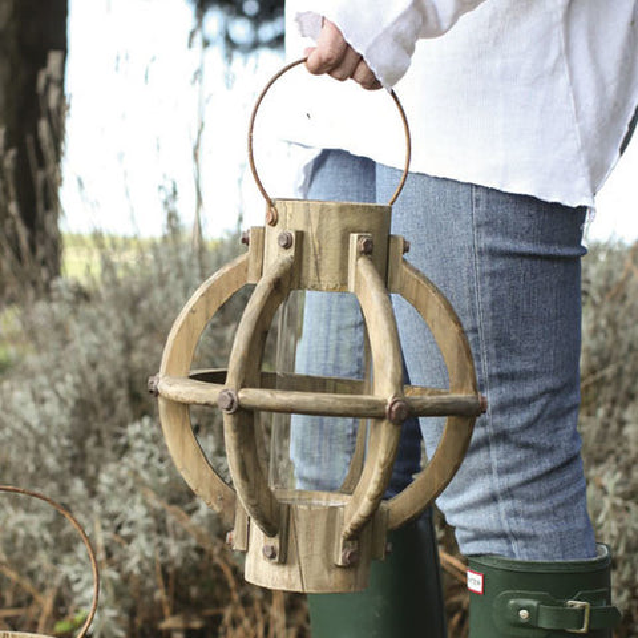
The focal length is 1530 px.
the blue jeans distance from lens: 1.68 meters
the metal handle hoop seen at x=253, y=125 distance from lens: 1.61 meters
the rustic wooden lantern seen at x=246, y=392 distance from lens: 1.45 meters
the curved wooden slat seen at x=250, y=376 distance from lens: 1.48 meters
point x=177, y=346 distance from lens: 1.62 meters
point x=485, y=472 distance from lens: 1.70 meters
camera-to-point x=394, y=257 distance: 1.58 meters
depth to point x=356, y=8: 1.50 meters
